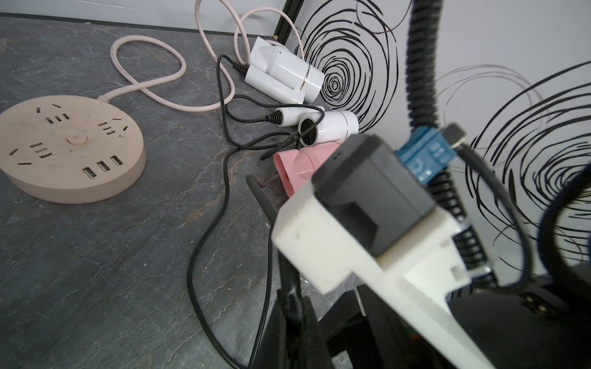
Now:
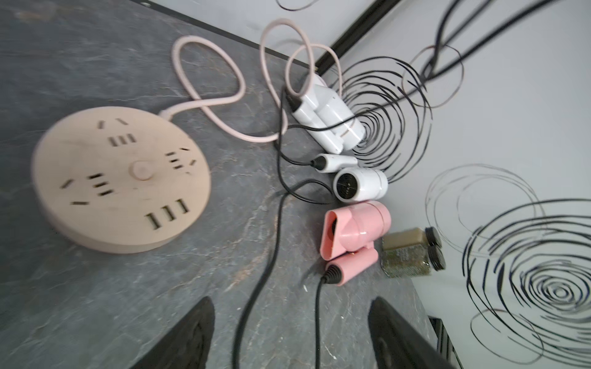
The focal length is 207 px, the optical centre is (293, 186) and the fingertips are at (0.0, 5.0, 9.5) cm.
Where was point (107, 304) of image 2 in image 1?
[68, 238]
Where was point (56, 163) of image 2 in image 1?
[3, 139]
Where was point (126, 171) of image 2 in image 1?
[63, 139]
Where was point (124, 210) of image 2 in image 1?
[63, 166]
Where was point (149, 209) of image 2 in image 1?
[85, 164]
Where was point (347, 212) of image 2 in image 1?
[294, 151]
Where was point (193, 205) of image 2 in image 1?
[126, 159]
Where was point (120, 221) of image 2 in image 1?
[60, 173]
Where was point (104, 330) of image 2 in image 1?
[67, 255]
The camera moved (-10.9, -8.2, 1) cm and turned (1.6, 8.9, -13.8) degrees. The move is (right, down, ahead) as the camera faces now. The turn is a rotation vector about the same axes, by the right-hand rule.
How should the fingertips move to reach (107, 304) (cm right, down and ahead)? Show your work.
In image 1: (68, 238)
Lens distortion: small
Without the rotation = (68, 238) rotated by (-1.6, -8.9, 13.8) degrees = (-27, 184)
Shift in x = -27 − 107 = -134 px
Pixels from centre = -27 − 293 = -320 px
Depth = (focal length × move right − pixels from centre × move ahead) ÷ shift = (207 × (-10.9) − (-320) × 1) ÷ (-134) = (-2256.3 − (-320)) ÷ (-134) = -1936.3 ÷ (-134) = 14.4 cm
Right of the camera ≈ -12.9 cm
Down from the camera ≈ 7.6 cm
Offset = (right, down, depth) − fingertips = (-12.9, 7.6, 14.4) − (0.0, 5.0, 9.5) = (-12.9, 2.6, 4.9) cm
Would closing now pinch that exact spot? no
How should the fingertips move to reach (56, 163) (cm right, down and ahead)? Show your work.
In image 1: (3, 139)
Lens distortion: small
Without the rotation = (3, 139) rotated by (-1.6, -8.9, 13.8) degrees = (-87, 42)
Shift in x = -87 − 56 = -143 px
Pixels from centre = -87 − 293 = -380 px
Depth = (focal length × move right − pixels from centre × move ahead) ÷ shift = (207 × (-10.9) − (-380) × 1) ÷ (-143) = (-2256.3 − (-380)) ÷ (-143) = -1876.3 ÷ (-143) = 13.1 cm
Right of the camera = (x − centre x) × depth ÷ focal length = (56 − 293) × 13.1 ÷ 207 = -15.0 cm
Down from the camera = (y − centre y) × depth ÷ focal length = (163 − 186) × 13.1 ÷ 207 = -1.5 cm
Offset = (right, down, depth) − fingertips = (-15.0, -1.5, 13.1) − (0.0, 5.0, 9.5) = (-15.0, -6.5, 3.6) cm
Would closing now pinch that exact spot? no
